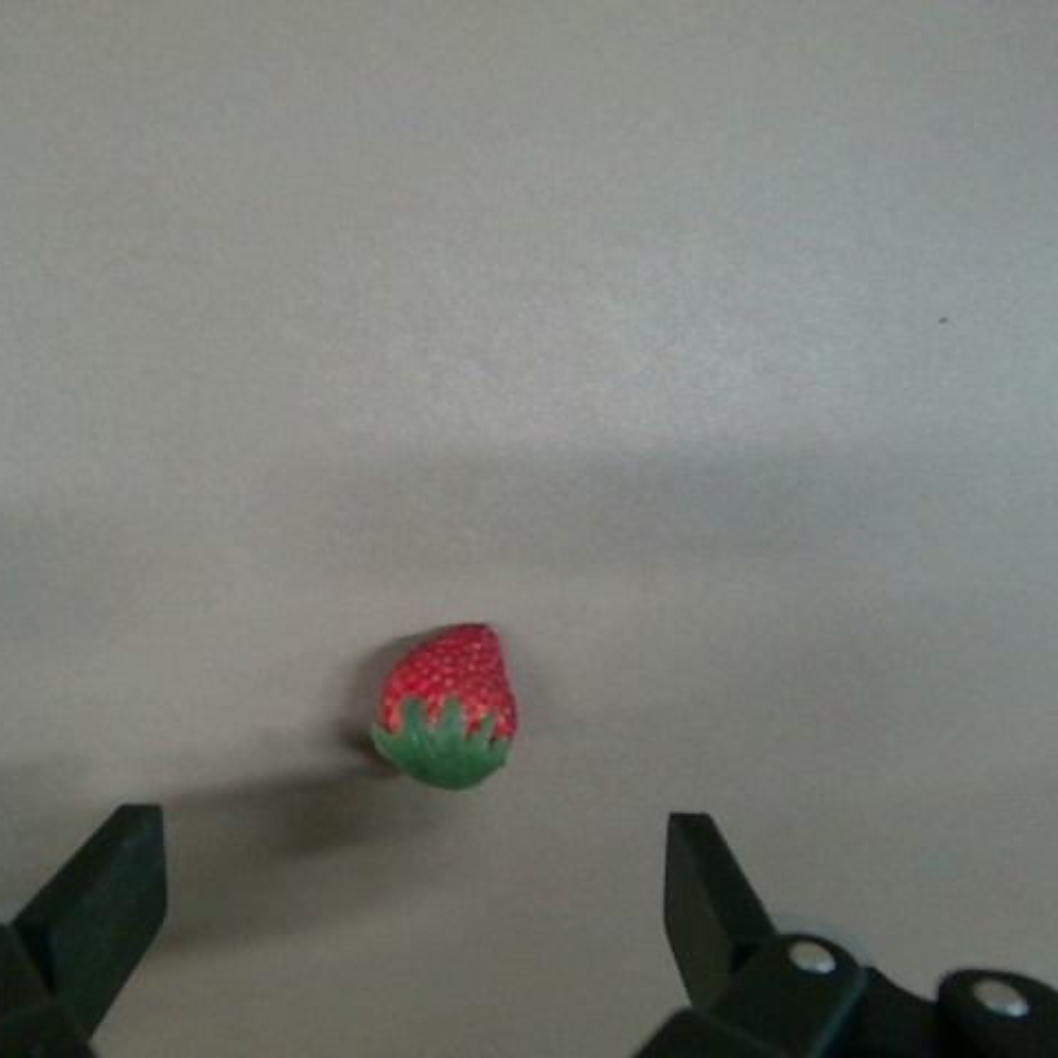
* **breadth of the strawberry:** 0.03m
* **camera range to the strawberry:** 0.18m
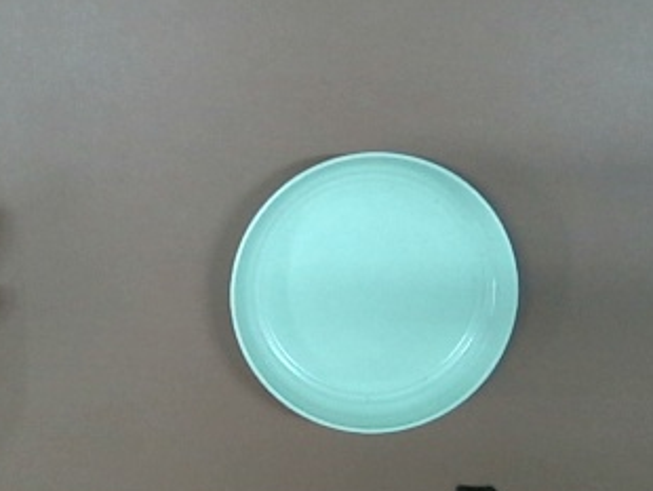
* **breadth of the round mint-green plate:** 0.20m
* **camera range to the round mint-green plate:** 0.58m
